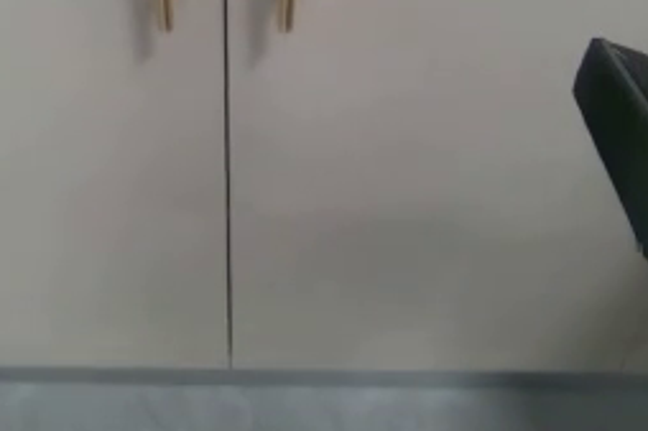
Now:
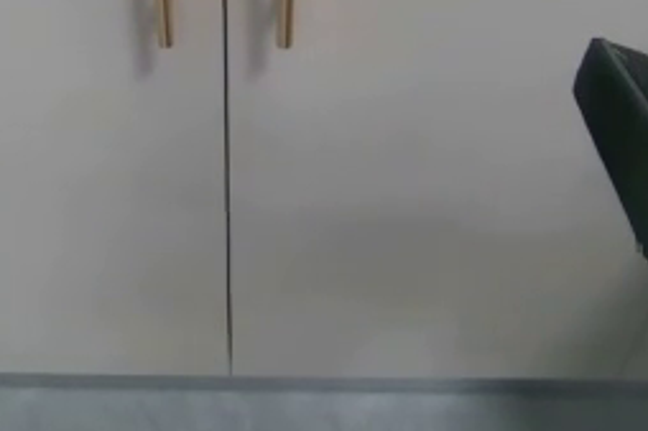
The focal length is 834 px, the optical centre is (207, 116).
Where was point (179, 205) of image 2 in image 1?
[179, 195]
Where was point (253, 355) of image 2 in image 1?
[254, 349]
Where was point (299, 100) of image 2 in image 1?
[301, 87]
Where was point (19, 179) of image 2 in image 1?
[17, 169]
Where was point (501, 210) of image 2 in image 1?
[504, 200]
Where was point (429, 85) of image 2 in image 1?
[432, 72]
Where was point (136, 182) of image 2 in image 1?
[135, 171]
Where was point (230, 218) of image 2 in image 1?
[231, 208]
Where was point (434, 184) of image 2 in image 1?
[437, 174]
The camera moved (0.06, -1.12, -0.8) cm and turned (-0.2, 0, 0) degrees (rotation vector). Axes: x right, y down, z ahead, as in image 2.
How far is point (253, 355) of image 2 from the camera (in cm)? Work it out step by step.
Same point in image 1: (254, 349)
Lens distortion: small
Corrected for the turn = (254, 349) rotated by (0.2, 0, 0) degrees = (254, 346)
Parallax in y = 346 − 355 = -9 px, too small to triangulate
Depth ≈ 86.3 cm
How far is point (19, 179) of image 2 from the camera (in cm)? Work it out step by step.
Same point in image 1: (17, 169)
Lens distortion: small
Corrected for the turn = (17, 169) rotated by (0.2, 0, 0) degrees = (17, 166)
Parallax in y = 166 − 179 = -13 px
Pixels from centre = 166 − 116 = 50 px
Depth = (focal length × move down − pixels from centre × move ahead) / parallax = (834 × (-1.12) − 50 × (-0.8)) / (-13) = (-934.08 − (-40)) / (-13) = -894.08 / (-13) = 68.8 cm
